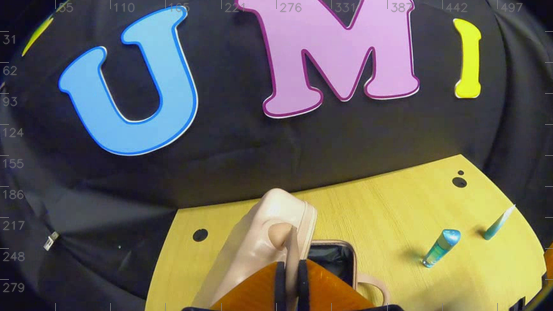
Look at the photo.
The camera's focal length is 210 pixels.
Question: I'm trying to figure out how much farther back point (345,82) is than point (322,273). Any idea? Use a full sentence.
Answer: Point (345,82) sits deeper in the scene than point (322,273), by 0.254 m.

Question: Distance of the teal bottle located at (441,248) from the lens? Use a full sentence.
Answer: The teal bottle located at (441,248) has a depth from the camera of 0.255 m.

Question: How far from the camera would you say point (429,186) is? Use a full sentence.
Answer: The camera sees point (429,186) at a depth of 0.507 m.

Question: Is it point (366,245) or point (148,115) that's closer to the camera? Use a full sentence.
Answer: Checking point (366,245) against point (148,115), the one with less depth is point (148,115).

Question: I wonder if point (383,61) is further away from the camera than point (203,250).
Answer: No

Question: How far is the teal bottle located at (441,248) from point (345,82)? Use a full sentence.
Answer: In the real scene, the teal bottle located at (441,248) and point (345,82) are separated by 0.416 m, point to point.

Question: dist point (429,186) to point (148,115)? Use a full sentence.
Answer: Measured point to point, point (429,186) and point (148,115) are 0.779 m apart.

